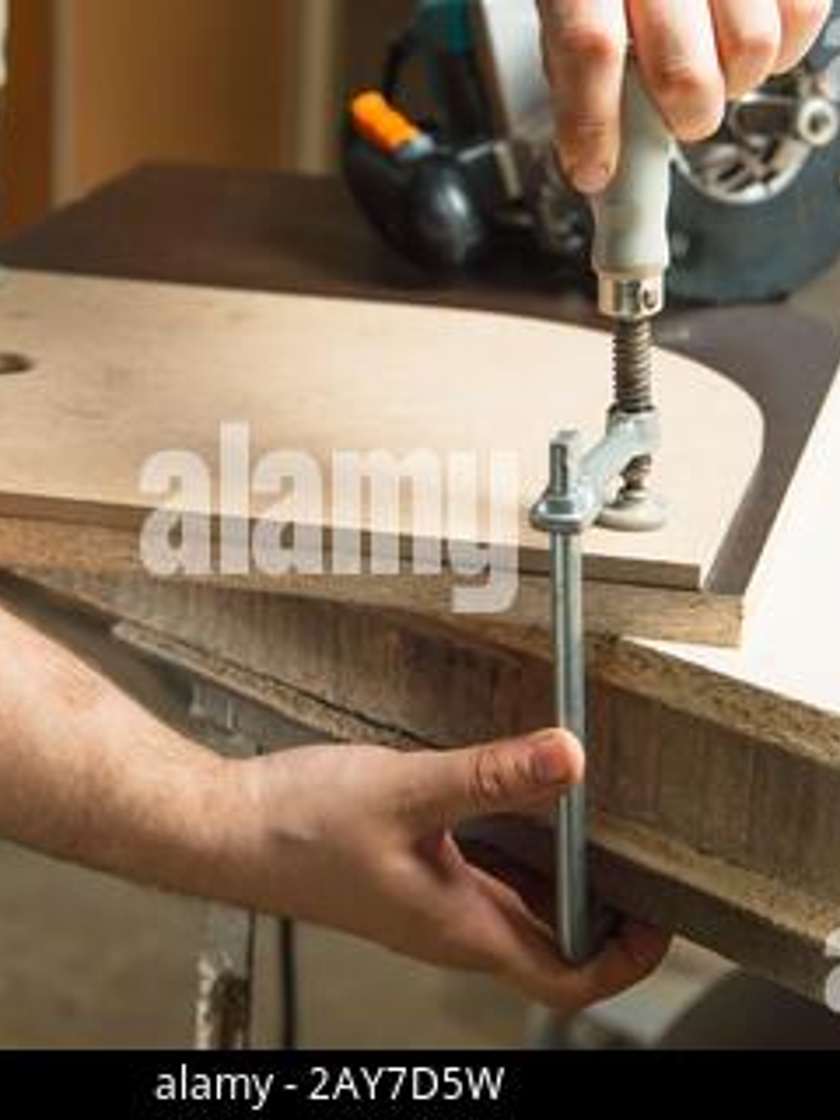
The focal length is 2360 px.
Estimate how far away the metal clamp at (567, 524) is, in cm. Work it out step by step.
Edges: (630, 412), (563, 958)
Actual span ≈ 18.0 cm
Span in pixels = √((630 − 563)² + (958 − 412)²) = 550 px
Distance = focal length × actual span / span in pixels = 2360 × 18.0 / 550 = 77.2 cm
